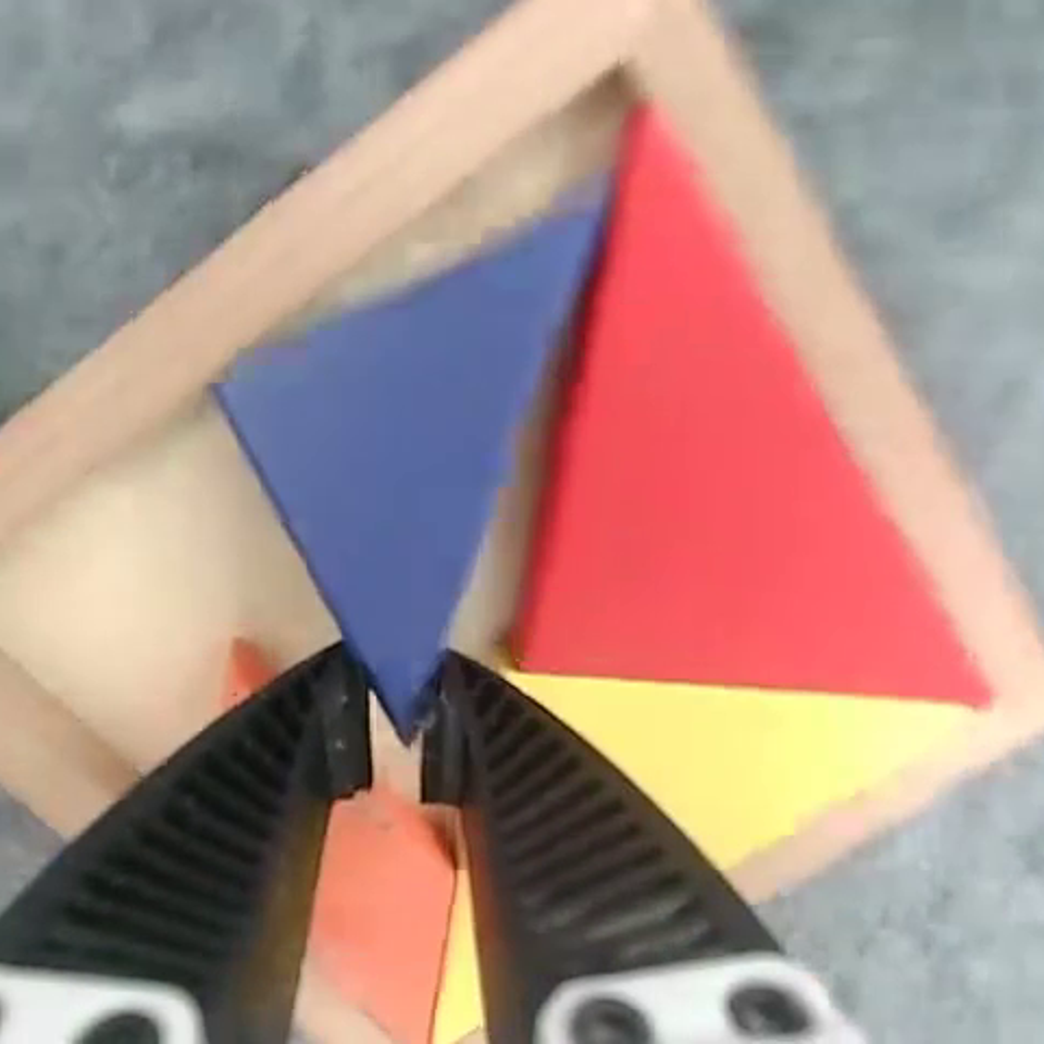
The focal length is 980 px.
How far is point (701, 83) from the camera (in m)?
0.107
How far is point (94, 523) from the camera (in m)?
0.125
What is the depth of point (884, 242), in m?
0.122
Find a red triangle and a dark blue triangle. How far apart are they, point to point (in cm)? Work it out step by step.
Red triangle: pixel (718, 544), depth ≈ 12.9 cm
Dark blue triangle: pixel (375, 423), depth ≈ 11.5 cm
Gap in the image plane ≈ 4.6 cm
Depth gap = 12.9 - 11.5 = 1.4 cm
Total distance = sqrt(gap in the image plane^2 + depth gap^2) = sqrt(4.6^2 + 1.4^2) = 4.8 cm
